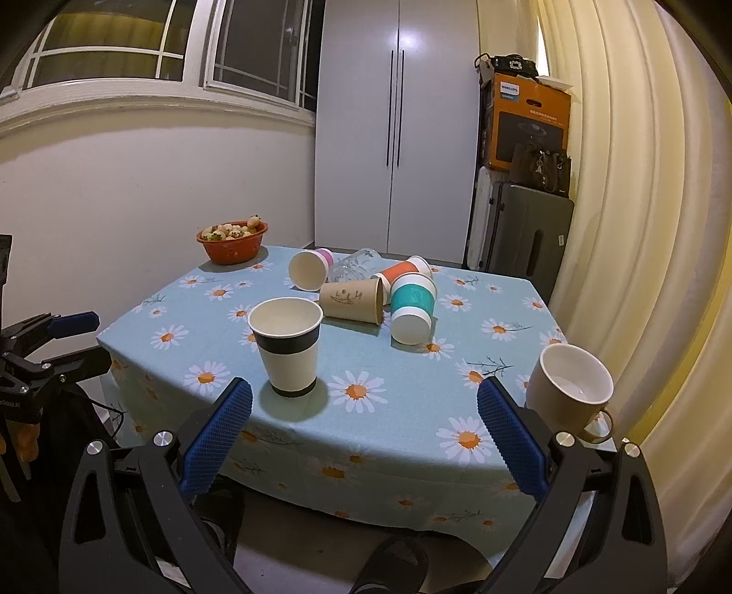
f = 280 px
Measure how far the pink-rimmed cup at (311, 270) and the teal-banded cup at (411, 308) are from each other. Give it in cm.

22.0cm or so.

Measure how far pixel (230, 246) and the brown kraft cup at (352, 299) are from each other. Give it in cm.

35.9cm or so.

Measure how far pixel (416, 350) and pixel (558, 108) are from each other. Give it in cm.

151.3cm or so.

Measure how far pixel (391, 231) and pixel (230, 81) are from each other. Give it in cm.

131.1cm or so.

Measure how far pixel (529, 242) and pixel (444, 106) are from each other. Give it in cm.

96.0cm or so.

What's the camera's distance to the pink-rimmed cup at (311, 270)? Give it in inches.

It's 19.8in away.

